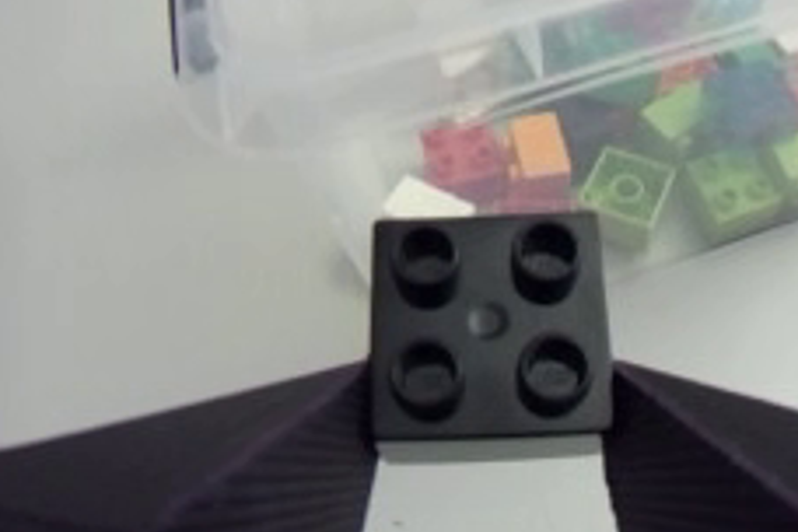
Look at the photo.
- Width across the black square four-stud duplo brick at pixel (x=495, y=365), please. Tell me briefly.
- The black square four-stud duplo brick at pixel (x=495, y=365) measures 31 mm across.
